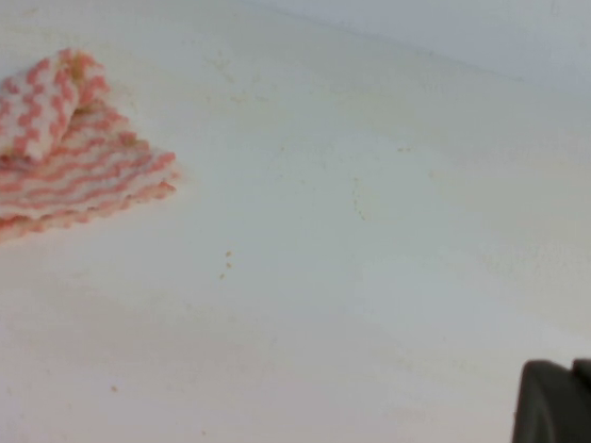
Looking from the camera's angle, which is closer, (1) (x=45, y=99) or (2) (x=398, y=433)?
(2) (x=398, y=433)

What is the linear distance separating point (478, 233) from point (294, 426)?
17.2 cm

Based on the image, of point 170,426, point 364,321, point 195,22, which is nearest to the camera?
point 170,426

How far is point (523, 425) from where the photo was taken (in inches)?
4.44

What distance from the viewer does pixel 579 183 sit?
43.0 centimetres

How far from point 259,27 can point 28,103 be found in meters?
0.227

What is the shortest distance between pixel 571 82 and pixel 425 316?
317 millimetres

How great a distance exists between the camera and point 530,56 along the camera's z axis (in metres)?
0.524

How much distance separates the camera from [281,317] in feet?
0.946

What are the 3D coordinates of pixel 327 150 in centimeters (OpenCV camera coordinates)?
(2.0, -4.4, 39.6)

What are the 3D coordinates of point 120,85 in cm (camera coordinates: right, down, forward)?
(-10.8, -8.4, 40.1)

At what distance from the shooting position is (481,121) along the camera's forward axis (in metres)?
0.465

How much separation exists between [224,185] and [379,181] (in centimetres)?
9.5

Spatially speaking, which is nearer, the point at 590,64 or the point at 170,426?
the point at 170,426

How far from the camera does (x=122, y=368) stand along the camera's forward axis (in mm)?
253

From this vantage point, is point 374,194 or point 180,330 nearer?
point 180,330

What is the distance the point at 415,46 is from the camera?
535 mm

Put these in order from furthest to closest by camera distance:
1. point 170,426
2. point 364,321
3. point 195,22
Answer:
point 195,22
point 364,321
point 170,426

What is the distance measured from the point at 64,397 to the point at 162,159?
135mm

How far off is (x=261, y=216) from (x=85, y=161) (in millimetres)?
93

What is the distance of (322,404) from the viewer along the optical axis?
0.855 ft

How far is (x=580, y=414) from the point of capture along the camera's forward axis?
91 millimetres

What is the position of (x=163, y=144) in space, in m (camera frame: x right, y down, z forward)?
(-0.075, -0.044, 0.366)
